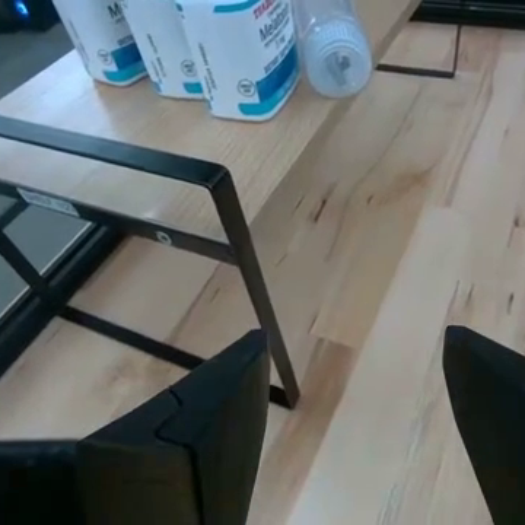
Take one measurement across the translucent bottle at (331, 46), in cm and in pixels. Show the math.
Actual size: about 3.2 cm
Edges: (301, 51), (367, 42)
Apparent size = sqrt((367 - 301)^2 + (51 - 42)^2) = 67 px
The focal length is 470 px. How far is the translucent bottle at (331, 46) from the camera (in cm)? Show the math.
Distance = focal length * actual size / apparent size = 470 * 3.2 / 67 = 22.4 cm
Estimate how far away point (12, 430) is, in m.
0.30
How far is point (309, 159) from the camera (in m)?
0.22
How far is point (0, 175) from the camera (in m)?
0.23
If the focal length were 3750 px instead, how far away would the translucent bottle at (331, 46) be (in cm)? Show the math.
Distance = focal length * actual size / apparent size = 3750 * 3.2 / 67 = 179.1 cm
